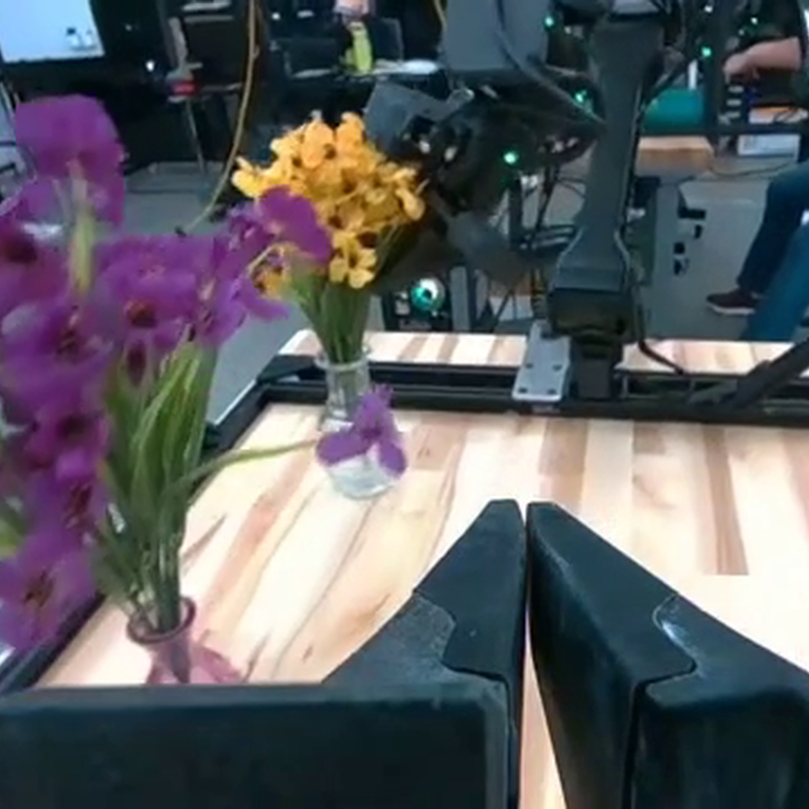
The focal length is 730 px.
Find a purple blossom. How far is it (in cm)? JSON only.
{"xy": [39, 580], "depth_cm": 22.7}
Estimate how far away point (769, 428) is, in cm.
71.5
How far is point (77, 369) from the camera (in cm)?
21.4
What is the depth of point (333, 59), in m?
4.07
